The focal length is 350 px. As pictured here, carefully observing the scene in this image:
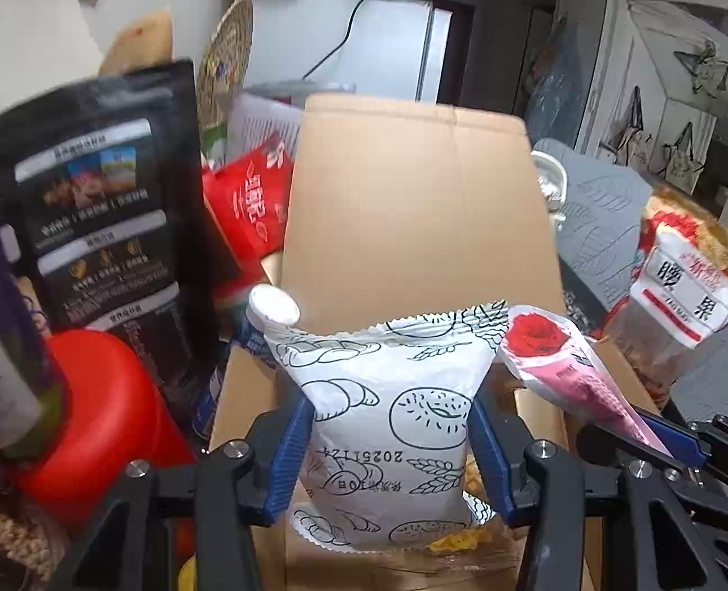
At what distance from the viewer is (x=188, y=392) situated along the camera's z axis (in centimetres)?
23.2

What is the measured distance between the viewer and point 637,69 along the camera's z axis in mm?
1149

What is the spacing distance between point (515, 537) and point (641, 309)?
0.247 m

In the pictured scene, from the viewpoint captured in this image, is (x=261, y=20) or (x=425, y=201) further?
(x=261, y=20)

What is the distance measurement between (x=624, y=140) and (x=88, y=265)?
7.067 ft

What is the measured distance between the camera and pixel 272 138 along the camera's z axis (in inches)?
13.94

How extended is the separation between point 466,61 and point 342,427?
12.655ft

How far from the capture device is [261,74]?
2.247ft

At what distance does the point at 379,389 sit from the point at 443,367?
0.020 metres

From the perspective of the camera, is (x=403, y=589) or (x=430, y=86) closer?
(x=403, y=589)

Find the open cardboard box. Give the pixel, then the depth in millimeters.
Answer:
(410, 204), 264 millimeters

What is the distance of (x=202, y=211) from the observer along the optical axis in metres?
0.194

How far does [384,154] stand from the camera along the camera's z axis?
27.6 cm

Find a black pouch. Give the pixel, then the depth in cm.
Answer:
[100, 215], 14.7 cm

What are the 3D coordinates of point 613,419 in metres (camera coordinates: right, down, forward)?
(0.098, 0.050, 0.106)

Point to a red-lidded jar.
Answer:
[100, 418]

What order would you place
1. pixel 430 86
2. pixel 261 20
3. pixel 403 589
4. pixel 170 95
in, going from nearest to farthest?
pixel 170 95, pixel 403 589, pixel 261 20, pixel 430 86

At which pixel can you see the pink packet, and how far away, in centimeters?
[562, 367], 12.9 centimeters

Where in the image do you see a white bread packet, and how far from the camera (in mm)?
[387, 418], 95 mm

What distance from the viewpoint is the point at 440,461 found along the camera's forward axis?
9.5cm

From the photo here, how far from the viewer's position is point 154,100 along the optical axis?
14.5cm

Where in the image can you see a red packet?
[246,204]

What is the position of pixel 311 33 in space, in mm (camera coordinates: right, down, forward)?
(-132, -605, 629)
